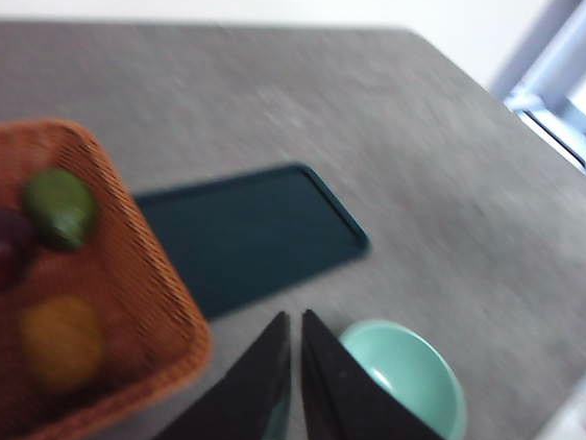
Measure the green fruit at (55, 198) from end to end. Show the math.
True size ≈ 7.2 cm
Endpoints: (40, 172), (82, 244)
Apparent size = √((82 − 40)² + (244 − 172)²) = 83 px
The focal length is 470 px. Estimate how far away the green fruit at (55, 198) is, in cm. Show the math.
Distance = focal length × true size ÷ apparent size = 470 × 7.2 ÷ 83 = 40.8 cm
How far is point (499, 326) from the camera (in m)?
0.566
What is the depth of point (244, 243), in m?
0.513
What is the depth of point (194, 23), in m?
0.803
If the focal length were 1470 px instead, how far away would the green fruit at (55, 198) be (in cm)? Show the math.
Distance = focal length × true size ÷ apparent size = 1470 × 7.2 ÷ 83 = 127.5 cm
